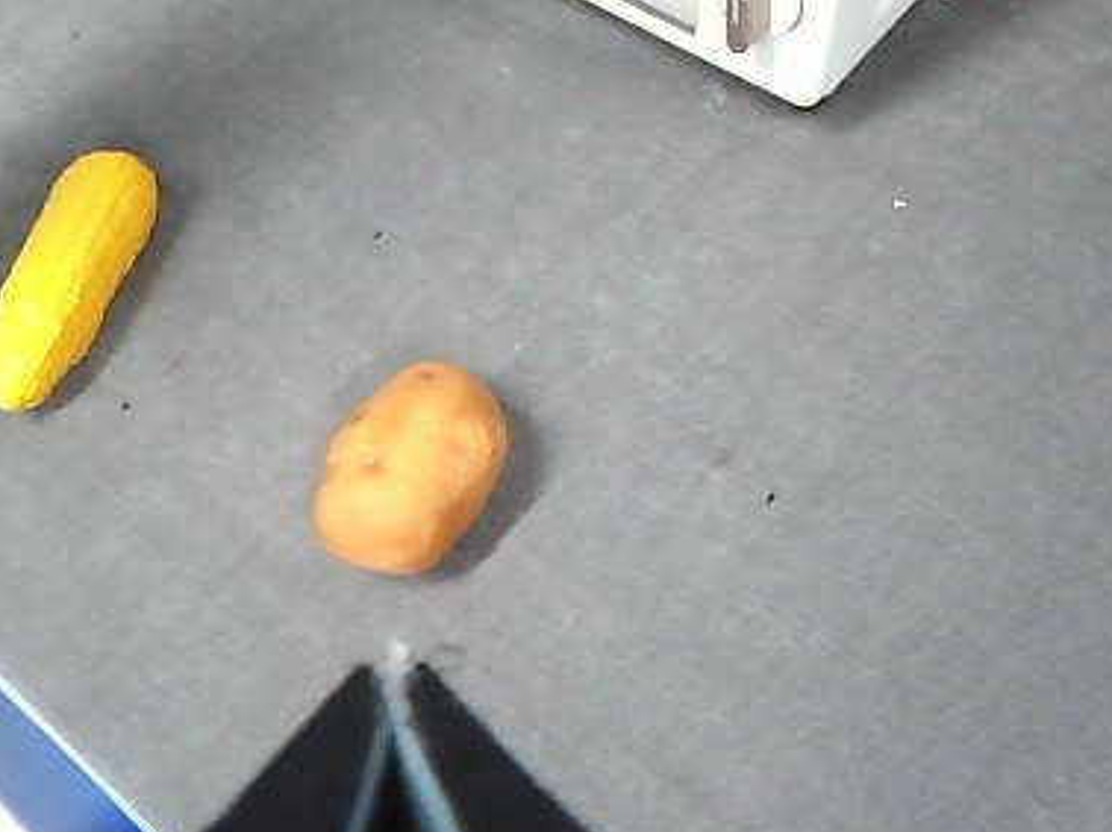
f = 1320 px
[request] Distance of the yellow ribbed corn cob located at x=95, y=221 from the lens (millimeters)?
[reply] 582 mm
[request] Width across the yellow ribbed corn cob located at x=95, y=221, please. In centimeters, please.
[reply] 4.3 cm
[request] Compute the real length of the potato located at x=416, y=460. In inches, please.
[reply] 3.4 in
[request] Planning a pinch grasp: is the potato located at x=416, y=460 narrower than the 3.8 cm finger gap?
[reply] no
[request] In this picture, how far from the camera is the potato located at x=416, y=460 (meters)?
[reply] 0.490 m
